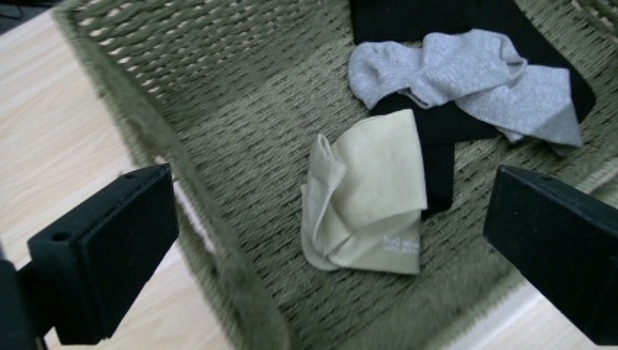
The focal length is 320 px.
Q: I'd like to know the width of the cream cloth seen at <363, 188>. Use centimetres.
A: Approximately 9.0 cm
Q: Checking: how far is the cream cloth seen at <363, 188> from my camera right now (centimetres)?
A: Approximately 22.5 cm
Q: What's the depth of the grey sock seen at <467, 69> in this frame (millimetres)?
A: Approximately 256 mm
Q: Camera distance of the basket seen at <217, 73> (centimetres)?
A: Approximately 29.7 cm
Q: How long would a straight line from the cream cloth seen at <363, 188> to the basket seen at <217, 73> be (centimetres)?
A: Approximately 17.8 cm
